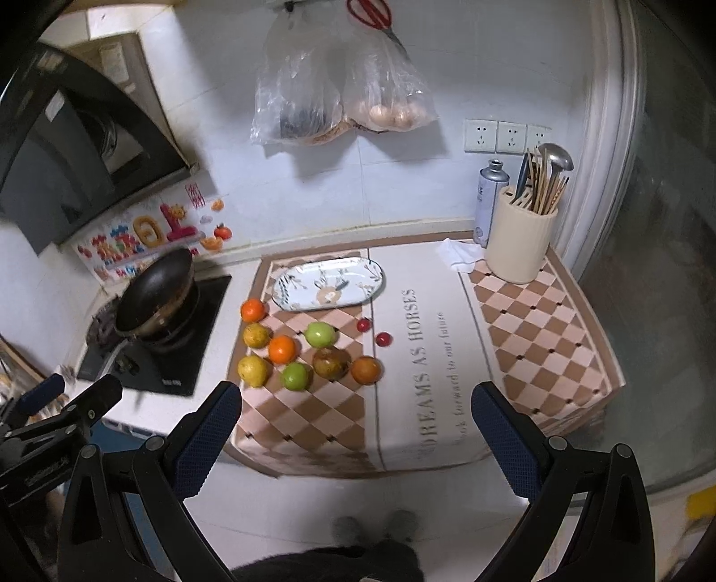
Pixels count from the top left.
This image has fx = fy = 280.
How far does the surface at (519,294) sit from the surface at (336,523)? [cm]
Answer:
Just about 107.7 centimeters.
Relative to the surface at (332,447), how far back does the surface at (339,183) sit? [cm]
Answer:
21.3 centimeters behind.
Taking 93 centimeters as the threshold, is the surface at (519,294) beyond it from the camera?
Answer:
nope
